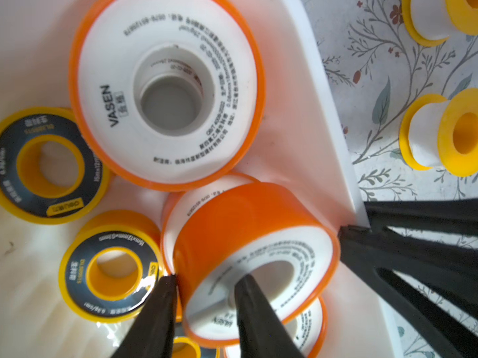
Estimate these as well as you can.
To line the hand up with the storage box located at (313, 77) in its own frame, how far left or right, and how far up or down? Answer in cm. Right by 3.7 centimeters and up by 7.7 centimeters.
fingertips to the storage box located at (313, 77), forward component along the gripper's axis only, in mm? Approximately 24 millimeters.
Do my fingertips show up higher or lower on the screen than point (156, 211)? Lower.
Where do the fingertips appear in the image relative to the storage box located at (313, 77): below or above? Below.
